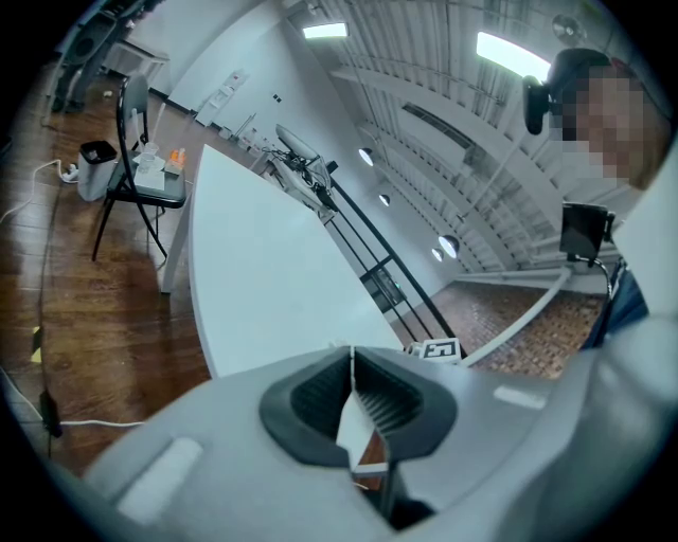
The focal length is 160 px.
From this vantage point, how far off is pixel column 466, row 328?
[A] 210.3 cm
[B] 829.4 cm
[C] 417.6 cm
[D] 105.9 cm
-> A
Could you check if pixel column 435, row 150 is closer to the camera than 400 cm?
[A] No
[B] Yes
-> B
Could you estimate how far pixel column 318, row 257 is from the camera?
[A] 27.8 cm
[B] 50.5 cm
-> B
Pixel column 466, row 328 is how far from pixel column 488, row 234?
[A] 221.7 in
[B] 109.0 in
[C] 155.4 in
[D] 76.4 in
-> D
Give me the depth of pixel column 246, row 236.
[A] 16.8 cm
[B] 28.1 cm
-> B
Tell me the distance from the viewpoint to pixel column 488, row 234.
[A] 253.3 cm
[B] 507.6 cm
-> A
